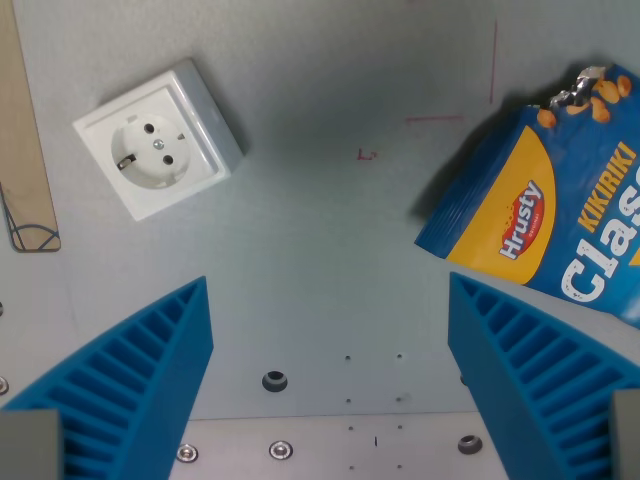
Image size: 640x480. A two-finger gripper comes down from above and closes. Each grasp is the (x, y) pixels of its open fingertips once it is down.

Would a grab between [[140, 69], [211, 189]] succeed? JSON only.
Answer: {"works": true}

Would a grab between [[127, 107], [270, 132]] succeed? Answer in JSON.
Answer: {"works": false, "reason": "finger_hits_object"}

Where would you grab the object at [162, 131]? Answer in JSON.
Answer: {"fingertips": [[123, 69], [204, 202]]}

